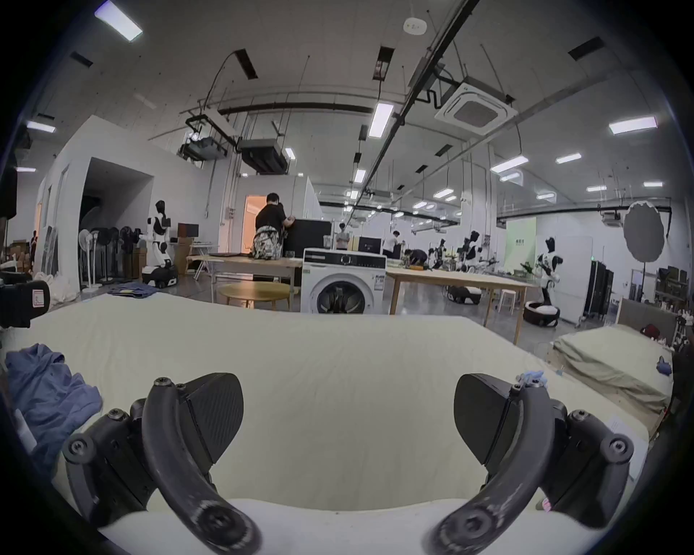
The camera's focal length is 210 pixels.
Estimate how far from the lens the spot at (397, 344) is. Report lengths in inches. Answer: It's 26.4in away.
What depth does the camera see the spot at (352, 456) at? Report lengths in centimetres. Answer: The spot at (352, 456) sits about 24.5cm away.
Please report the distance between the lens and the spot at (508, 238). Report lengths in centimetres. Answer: The depth is 421.5cm.
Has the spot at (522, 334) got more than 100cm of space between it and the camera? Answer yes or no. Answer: Yes.
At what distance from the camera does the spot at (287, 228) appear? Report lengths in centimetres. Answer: It's about 314.4cm away.
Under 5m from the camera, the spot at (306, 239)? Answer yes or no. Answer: Yes.
